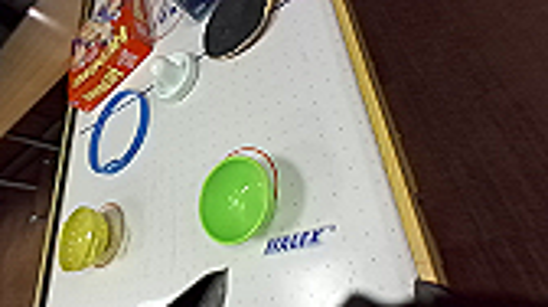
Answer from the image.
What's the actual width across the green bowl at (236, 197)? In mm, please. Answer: Maybe 108 mm.
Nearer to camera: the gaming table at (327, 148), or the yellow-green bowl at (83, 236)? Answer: Pretty sure it's the gaming table.
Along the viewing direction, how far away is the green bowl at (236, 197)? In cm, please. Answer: The green bowl at (236, 197) sits about 41.0 cm away.
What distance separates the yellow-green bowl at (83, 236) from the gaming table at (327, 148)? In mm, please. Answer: Straight line: 491 mm.
